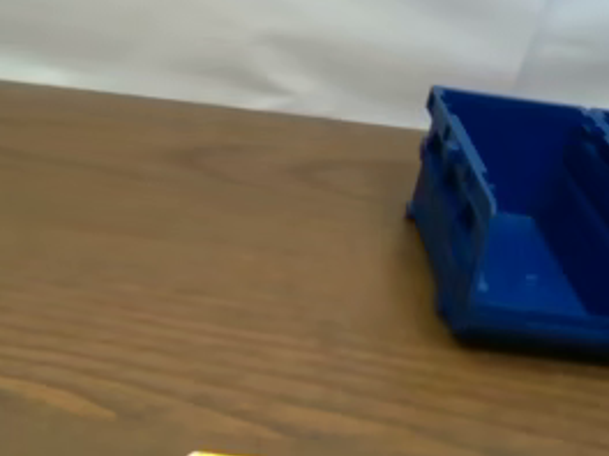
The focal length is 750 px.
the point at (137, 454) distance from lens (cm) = 30
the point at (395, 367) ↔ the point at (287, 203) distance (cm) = 15
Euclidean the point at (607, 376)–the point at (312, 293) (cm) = 15
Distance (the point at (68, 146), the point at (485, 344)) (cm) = 30
